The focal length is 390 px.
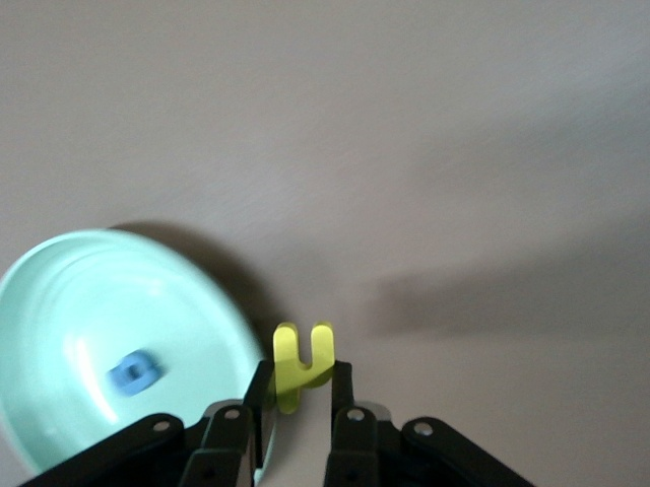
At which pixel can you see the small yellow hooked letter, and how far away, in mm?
(288,372), 147 mm

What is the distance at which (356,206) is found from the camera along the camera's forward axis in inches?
8.35

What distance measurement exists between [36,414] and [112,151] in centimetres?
19.3

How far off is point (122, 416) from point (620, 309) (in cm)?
30.7

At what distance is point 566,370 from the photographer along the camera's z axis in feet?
0.667

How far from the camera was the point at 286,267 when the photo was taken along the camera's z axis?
0.227 meters

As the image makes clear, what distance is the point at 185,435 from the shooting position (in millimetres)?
112

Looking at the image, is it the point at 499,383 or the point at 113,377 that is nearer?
the point at 499,383

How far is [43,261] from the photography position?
0.791ft

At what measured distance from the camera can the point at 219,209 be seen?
230 millimetres

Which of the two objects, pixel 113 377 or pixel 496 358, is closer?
pixel 496 358

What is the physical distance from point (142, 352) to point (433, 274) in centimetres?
18.8

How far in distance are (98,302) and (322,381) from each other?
184mm

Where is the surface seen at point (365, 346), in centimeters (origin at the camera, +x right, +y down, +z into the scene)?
(2.1, 5.6, 22.5)

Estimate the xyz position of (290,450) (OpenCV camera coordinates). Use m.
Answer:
(-0.024, 0.129, 0.248)

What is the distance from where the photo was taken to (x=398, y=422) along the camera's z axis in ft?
0.749

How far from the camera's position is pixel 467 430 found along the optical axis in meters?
0.220

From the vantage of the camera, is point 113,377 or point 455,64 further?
point 113,377
